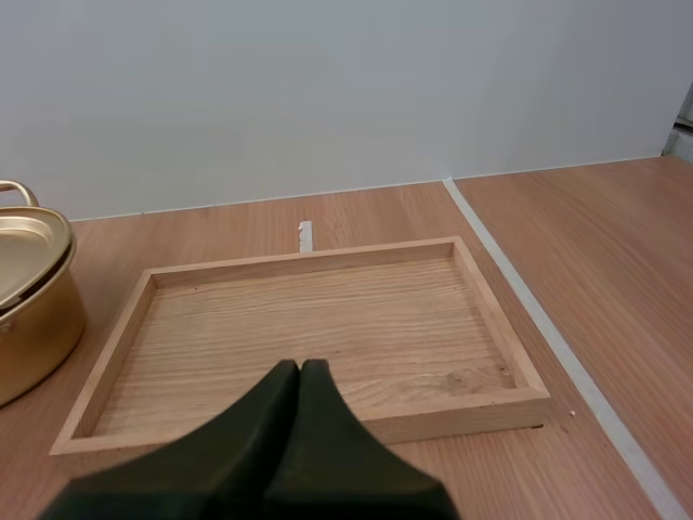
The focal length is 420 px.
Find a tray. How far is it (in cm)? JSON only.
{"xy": [314, 325], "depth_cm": 29.5}
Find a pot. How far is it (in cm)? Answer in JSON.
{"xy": [27, 309], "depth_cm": 24.7}
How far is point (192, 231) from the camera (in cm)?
43.1
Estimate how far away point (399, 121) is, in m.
0.433
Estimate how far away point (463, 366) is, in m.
0.257
